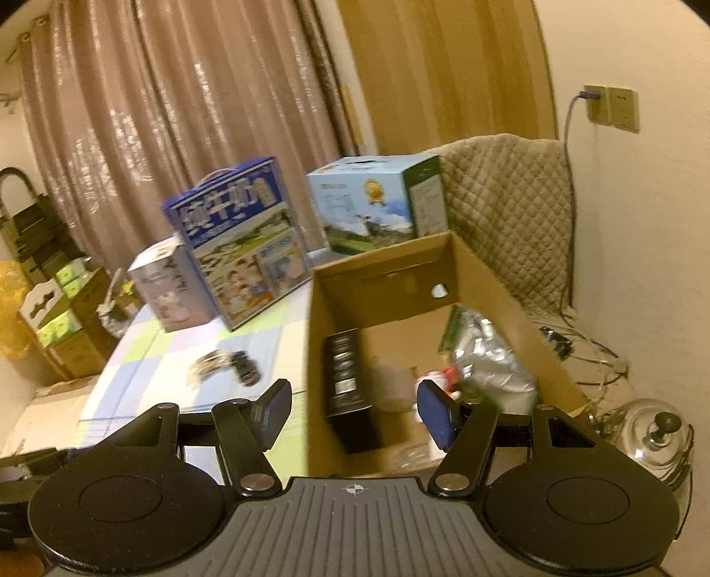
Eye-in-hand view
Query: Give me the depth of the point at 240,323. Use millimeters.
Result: roughly 646 mm
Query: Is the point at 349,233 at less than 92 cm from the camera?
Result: yep
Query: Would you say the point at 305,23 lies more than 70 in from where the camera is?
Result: nope
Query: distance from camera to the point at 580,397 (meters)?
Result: roughly 0.198 m
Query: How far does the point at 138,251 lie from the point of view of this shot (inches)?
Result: roughly 64.4 in
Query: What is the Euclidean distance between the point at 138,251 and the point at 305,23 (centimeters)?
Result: roughly 152.1 cm
